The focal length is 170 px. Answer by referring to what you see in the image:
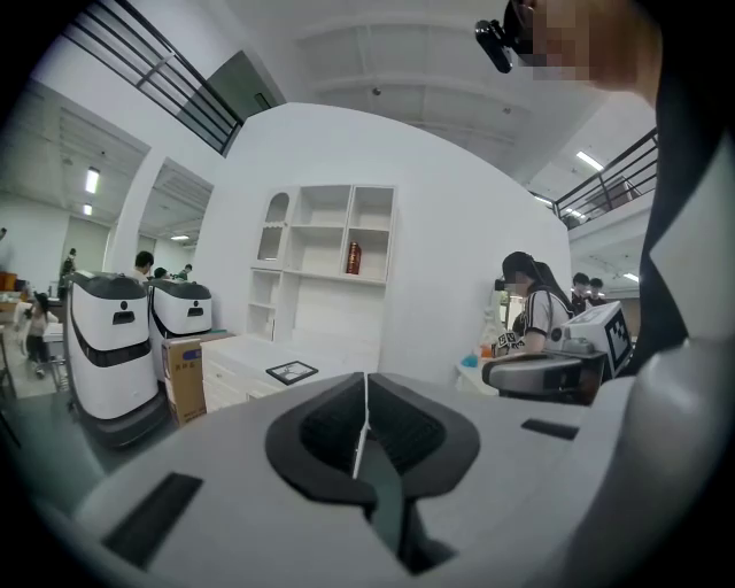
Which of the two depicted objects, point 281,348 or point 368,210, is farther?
point 368,210

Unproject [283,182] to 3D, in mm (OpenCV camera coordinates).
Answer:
(-803, -1087, 1442)

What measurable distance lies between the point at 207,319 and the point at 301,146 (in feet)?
6.499

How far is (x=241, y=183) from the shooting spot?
154.7 cm

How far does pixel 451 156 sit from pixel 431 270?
3.650 feet

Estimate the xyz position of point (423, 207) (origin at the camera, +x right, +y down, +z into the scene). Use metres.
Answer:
(0.457, -0.672, 1.247)

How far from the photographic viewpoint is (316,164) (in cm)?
139.7

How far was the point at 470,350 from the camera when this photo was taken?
1154 millimetres

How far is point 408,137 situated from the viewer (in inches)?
51.04

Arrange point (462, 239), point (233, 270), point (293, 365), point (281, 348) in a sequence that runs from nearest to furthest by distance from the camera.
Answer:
point (293, 365), point (281, 348), point (462, 239), point (233, 270)

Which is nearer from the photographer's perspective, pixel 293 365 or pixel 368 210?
pixel 293 365

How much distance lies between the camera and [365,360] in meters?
1.124

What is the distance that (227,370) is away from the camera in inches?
28.71

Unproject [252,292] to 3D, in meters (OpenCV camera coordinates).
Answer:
(-0.845, -0.001, 1.166)

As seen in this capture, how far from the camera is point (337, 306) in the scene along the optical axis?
1.310 m

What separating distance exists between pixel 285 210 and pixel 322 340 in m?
1.019

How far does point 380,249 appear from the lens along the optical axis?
1271 millimetres

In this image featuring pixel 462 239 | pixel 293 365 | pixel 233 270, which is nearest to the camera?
pixel 293 365

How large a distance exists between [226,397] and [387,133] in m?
2.422

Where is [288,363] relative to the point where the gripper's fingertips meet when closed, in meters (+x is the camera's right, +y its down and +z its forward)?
(-0.410, 0.322, 0.725)

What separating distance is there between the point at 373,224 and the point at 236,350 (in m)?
1.271

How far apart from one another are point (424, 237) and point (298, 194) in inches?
38.83

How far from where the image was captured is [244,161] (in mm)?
1581

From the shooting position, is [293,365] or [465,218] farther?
[465,218]

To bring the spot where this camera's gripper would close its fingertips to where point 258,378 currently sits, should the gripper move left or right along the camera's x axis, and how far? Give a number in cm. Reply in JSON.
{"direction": "left", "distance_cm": 50.4}

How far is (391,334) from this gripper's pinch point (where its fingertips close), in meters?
1.167

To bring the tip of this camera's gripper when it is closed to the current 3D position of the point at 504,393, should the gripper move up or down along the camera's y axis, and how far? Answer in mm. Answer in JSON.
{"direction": "down", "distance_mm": 43}
